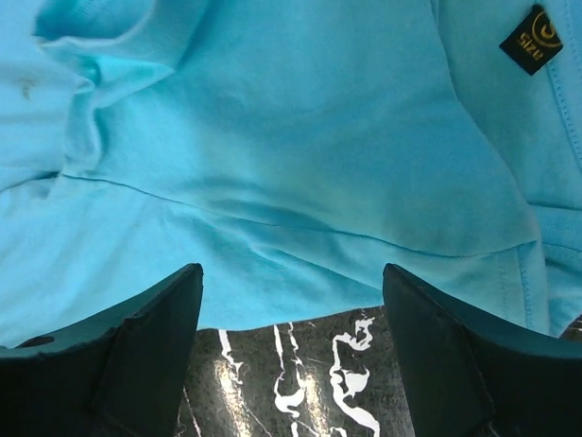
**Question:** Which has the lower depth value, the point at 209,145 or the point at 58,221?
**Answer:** point at 209,145

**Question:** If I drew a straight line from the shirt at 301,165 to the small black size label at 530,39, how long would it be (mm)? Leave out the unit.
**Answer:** 97

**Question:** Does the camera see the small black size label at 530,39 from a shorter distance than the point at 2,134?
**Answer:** yes

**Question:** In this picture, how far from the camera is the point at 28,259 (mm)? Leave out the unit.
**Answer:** 242

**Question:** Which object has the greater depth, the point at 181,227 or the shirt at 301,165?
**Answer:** point at 181,227

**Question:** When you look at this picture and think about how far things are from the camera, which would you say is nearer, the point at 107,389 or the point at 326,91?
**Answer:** point at 107,389

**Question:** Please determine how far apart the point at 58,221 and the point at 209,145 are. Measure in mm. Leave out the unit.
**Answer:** 120

